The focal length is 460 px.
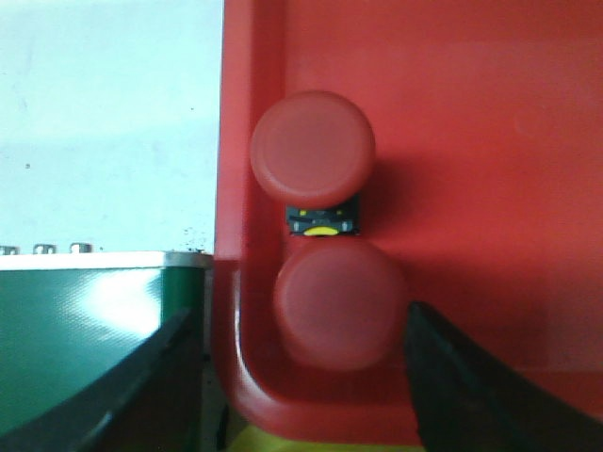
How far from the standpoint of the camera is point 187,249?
224 millimetres

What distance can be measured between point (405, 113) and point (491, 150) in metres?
0.04

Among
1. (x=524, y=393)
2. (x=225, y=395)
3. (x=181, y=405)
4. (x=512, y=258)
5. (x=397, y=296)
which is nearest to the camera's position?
(x=524, y=393)

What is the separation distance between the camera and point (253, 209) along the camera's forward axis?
0.20 m

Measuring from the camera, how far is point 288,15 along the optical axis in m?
0.24

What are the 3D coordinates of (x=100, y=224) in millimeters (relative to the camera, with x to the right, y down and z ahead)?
(-98, 5, 231)

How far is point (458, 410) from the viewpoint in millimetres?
83

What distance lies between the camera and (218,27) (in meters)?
0.24

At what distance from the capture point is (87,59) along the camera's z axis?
9.85 inches

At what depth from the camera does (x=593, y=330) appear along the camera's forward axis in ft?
0.63

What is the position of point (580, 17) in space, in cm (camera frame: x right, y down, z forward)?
(13.4, -9.4, 22.1)

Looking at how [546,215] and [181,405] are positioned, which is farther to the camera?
[546,215]

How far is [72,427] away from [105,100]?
0.21 meters

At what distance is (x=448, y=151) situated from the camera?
0.709ft

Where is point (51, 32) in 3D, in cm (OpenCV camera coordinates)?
(-13.5, -10.0, 25.6)

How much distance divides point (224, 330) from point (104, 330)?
0.153ft

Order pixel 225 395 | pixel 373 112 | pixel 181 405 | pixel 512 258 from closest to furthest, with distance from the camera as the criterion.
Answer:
pixel 181 405 < pixel 225 395 < pixel 512 258 < pixel 373 112

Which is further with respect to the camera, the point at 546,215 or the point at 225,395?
the point at 546,215

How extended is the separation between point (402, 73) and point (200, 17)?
0.364ft

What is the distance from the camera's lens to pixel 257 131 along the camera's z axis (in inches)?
5.82

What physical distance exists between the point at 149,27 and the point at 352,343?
204mm

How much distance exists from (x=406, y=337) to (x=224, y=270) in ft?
0.29

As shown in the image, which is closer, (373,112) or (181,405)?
(181,405)
